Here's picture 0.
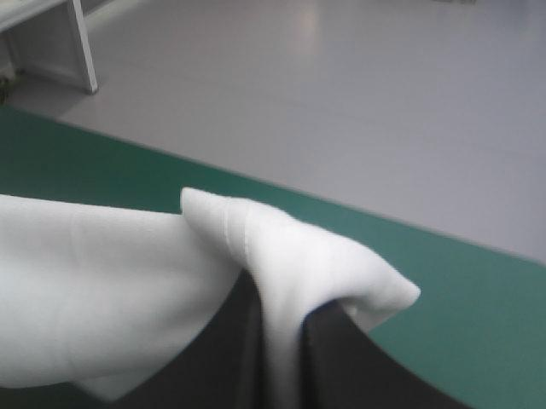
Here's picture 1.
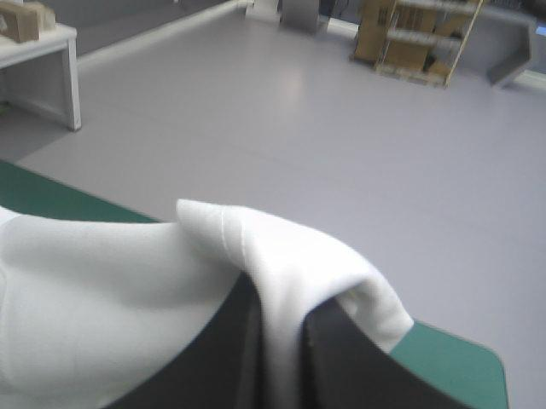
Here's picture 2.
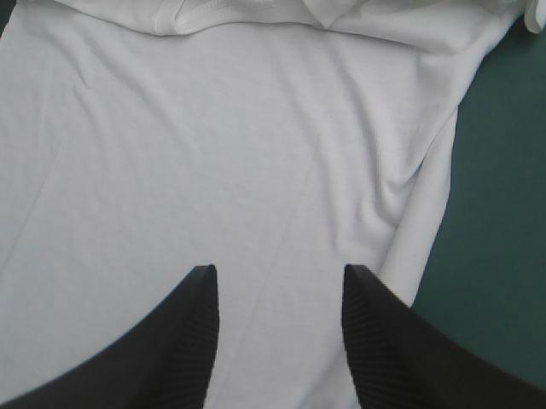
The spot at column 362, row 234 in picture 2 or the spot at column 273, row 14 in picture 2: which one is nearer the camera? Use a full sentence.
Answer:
Measured from the camera, the closer of the spot at column 362, row 234 in picture 2 and the spot at column 273, row 14 in picture 2 is the spot at column 362, row 234 in picture 2.
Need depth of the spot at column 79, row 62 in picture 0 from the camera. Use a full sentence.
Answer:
Measured from the camera, the spot at column 79, row 62 in picture 0 is 2.5 m away.
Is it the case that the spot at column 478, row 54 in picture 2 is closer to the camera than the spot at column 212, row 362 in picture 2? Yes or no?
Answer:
No
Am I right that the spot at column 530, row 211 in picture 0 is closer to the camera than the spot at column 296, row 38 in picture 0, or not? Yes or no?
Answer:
Yes
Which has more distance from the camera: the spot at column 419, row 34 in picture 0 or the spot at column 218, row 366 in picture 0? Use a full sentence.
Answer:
Looking at the spot at column 218, row 366 in picture 0 and the spot at column 419, row 34 in picture 0, the one further back is the spot at column 419, row 34 in picture 0.
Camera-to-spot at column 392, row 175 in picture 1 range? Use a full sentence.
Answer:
The depth of the spot at column 392, row 175 in picture 1 is 2.9 m.
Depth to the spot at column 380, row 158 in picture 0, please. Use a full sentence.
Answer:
The z-distance from the camera to the spot at column 380, row 158 in picture 0 is 2.3 m.
